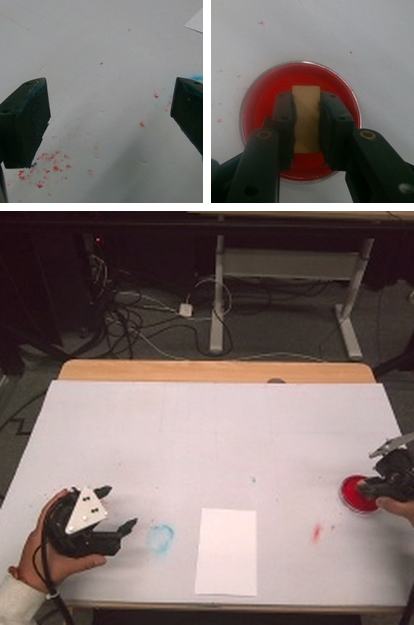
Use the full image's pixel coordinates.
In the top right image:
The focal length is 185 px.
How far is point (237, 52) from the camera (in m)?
0.14
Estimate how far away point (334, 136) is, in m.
0.08
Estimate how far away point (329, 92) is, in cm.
11.7
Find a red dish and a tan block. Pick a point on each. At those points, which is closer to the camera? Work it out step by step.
Red dish: at (259, 95), depth ≈ 12.2 cm
Tan block: at (306, 111), depth ≈ 9.7 cm
Depths: 9.7 < 12.2
Closer: tan block
